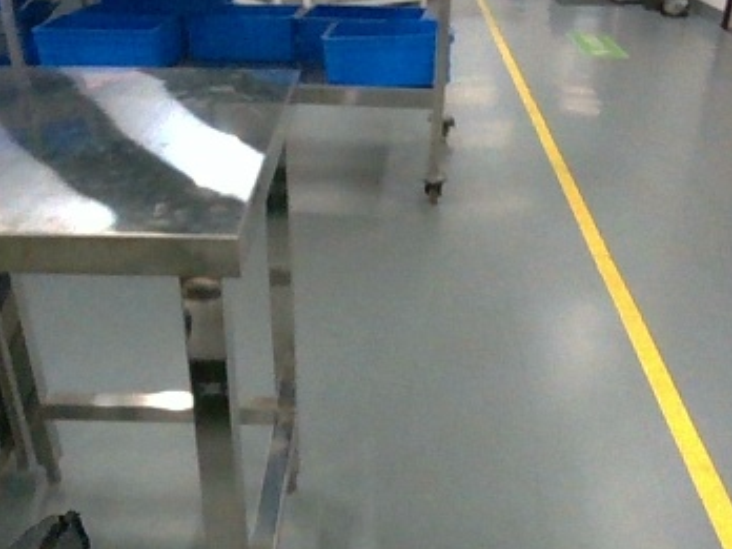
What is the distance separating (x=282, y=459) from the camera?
137.3cm

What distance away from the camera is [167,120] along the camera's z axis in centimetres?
102.6

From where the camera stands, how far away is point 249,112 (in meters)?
1.051

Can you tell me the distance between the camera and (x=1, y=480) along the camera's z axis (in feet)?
5.010

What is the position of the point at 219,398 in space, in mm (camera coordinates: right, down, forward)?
(-137, 118, 784)

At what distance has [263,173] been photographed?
0.869 meters

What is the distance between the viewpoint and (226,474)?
0.827 m

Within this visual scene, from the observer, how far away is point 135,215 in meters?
0.749

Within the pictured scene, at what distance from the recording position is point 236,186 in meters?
0.819

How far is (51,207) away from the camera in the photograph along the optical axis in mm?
769
